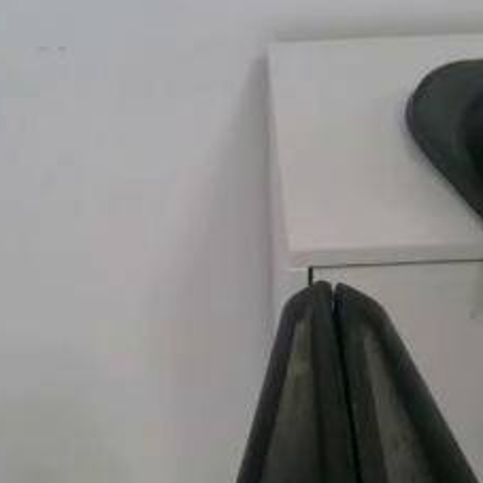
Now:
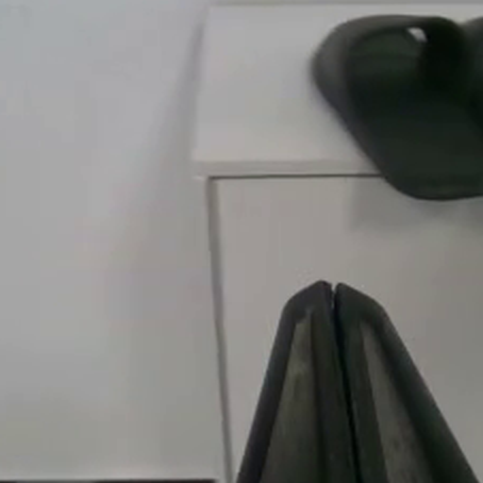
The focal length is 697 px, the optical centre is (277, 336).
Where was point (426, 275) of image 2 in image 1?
out of view
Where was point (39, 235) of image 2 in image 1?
[77, 287]
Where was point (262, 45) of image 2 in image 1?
[342, 89]
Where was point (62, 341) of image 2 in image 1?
[101, 395]
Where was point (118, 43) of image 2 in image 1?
[167, 83]
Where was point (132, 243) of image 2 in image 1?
[179, 294]
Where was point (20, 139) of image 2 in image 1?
[57, 188]
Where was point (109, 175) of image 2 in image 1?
[155, 224]
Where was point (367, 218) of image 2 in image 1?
out of view
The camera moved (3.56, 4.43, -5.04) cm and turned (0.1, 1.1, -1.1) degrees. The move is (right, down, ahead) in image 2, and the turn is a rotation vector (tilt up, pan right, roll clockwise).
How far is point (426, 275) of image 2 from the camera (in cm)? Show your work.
Match in image 1: out of view, so can't triangulate
Depth ≈ 34.4 cm
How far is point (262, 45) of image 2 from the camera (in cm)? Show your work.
Match in image 1: (342, 89)
Lens distortion: small
Corrected for the turn = (342, 89) rotated by (-0.1, -1.1, 1.1) degrees = (333, 92)
Disparity in x = 333 − 262 = 71 px
Pixels from centre = 333 − 277 = 56 px
Depth = (focal length × move right − pixels from centre × move ahead) ÷ disparity = (697 × 3.56 − 56 × (-5.04)) ÷ 71 = (2481.32 − (-282.24)) ÷ 71 = 2763.56 ÷ 71 = 38.9 cm
